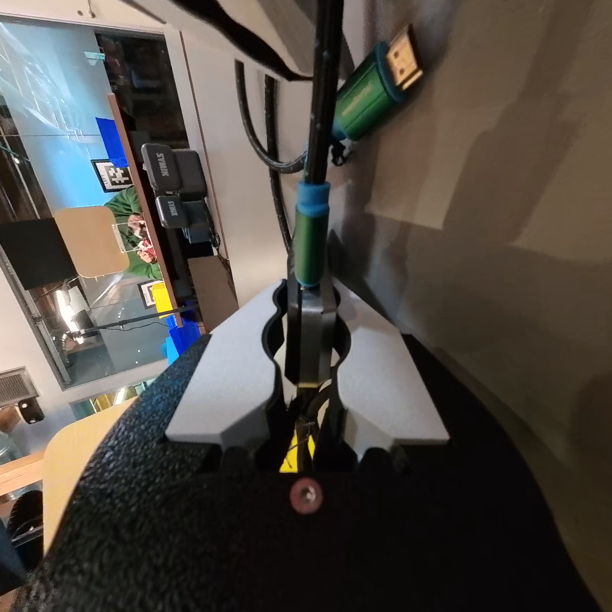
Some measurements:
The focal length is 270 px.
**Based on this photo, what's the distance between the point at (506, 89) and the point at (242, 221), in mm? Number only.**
297

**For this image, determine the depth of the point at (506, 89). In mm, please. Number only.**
72

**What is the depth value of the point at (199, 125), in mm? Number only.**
415

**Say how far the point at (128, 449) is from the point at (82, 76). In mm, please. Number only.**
4326

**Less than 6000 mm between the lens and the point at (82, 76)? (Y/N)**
Y.

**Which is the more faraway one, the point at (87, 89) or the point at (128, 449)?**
point at (87, 89)

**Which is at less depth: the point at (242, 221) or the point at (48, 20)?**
point at (242, 221)

